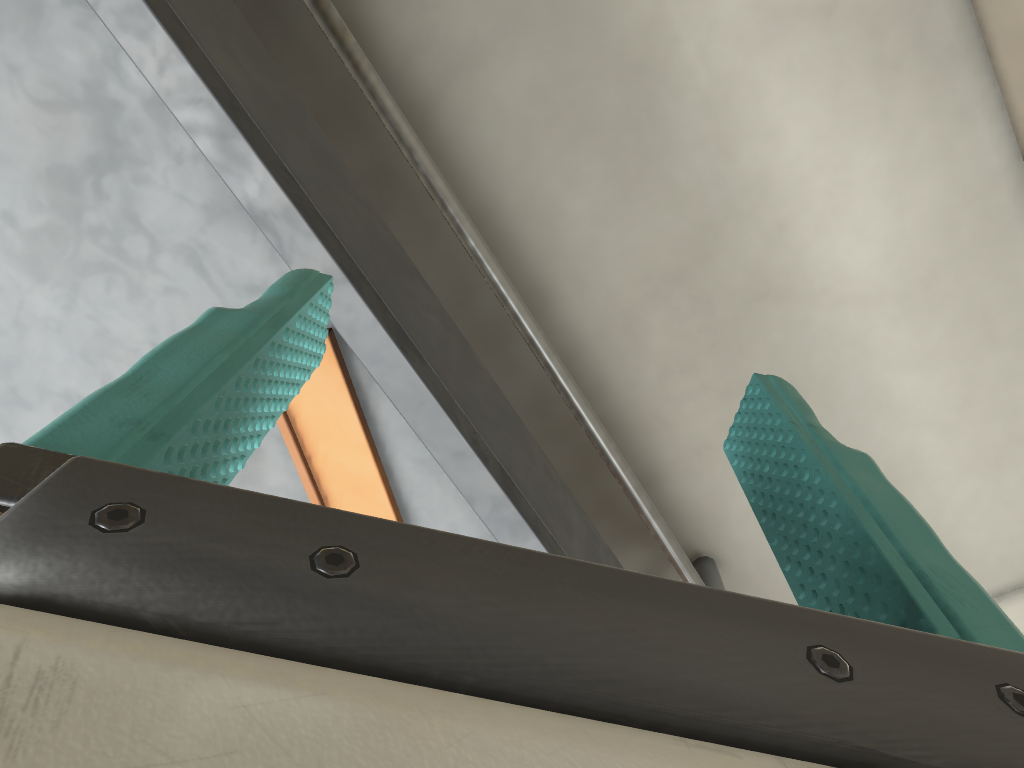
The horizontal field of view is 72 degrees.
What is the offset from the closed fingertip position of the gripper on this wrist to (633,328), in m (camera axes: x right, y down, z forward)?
(0.247, -0.111, 1.274)

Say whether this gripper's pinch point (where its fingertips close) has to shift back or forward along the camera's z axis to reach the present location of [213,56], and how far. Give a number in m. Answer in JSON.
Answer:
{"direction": "forward", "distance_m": 0.262}

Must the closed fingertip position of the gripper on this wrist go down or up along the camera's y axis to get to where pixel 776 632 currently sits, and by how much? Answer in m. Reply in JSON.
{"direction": "down", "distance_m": 0.031}

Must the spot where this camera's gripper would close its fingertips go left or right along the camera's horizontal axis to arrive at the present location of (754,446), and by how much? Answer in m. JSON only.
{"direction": "right", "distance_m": 0.053}

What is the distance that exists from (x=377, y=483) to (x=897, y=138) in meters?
1.223

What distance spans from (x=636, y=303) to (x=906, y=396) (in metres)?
0.623

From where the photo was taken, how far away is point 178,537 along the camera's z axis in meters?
0.066

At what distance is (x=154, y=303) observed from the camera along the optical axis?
50.8 centimetres

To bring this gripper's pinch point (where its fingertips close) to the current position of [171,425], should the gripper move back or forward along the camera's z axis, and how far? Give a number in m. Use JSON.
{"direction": "back", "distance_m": 0.084}

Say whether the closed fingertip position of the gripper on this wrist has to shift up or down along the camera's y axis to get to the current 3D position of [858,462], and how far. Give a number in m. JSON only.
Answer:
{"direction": "down", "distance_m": 0.021}

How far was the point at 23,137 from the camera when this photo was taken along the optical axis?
464mm

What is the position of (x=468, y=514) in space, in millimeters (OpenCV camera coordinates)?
(-36, 107, 573)

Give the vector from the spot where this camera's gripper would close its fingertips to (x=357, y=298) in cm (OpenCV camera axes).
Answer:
(-11.0, -5.2, 28.4)

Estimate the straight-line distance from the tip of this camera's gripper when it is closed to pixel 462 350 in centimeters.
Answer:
42.8

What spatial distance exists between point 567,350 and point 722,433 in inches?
15.69

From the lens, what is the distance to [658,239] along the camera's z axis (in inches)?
54.39

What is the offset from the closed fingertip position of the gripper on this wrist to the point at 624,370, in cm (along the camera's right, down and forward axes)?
(23.4, -2.4, 131.3)

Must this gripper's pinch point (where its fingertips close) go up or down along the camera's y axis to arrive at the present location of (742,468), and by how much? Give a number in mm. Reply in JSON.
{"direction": "down", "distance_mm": 26}

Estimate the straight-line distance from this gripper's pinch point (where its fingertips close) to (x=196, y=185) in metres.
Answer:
0.383

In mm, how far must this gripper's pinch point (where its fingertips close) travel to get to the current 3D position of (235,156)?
335
